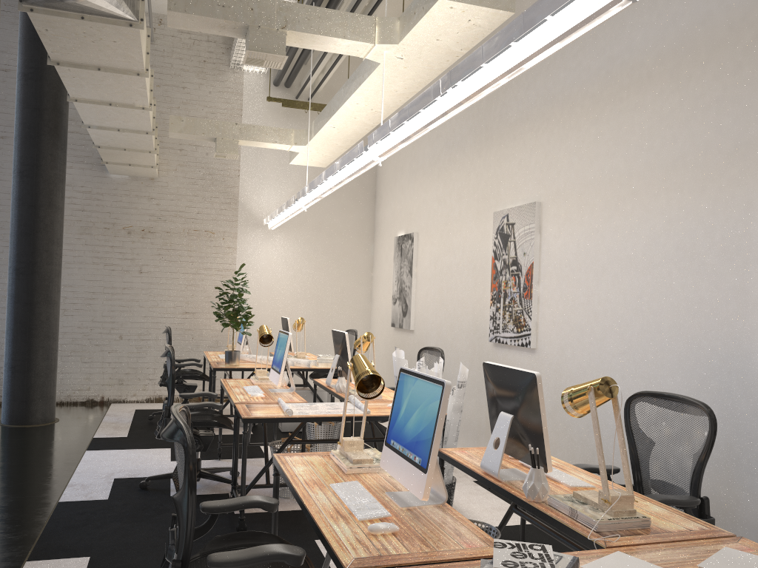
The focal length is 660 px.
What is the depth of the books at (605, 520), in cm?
238.5
